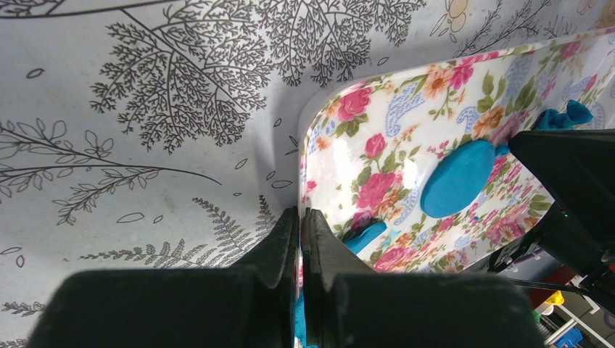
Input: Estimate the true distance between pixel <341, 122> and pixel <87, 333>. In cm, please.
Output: About 11.4 cm.
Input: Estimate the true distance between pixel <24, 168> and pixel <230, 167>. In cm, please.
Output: About 6.0 cm.
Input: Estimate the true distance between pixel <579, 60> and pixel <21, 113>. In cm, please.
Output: About 28.5 cm.
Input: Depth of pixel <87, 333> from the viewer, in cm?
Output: About 2.9 cm.
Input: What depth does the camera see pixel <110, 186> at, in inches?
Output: About 4.0 in.
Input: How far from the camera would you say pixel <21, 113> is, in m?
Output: About 0.079 m.
